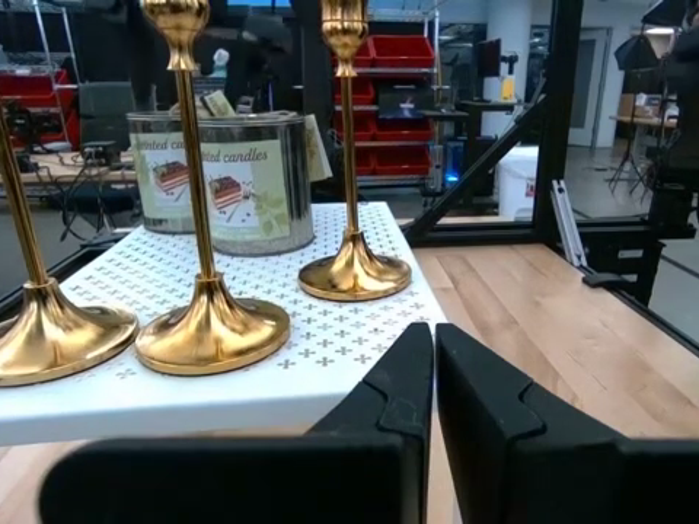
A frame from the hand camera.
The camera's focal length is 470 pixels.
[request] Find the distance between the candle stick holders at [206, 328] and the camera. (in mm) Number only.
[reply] 202
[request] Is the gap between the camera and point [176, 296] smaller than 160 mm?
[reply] No
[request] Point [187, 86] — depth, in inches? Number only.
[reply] 7.3
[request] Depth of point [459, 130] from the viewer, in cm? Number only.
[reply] 358.6
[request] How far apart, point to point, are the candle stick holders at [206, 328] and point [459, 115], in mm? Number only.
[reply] 3546
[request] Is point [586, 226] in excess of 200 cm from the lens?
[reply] No
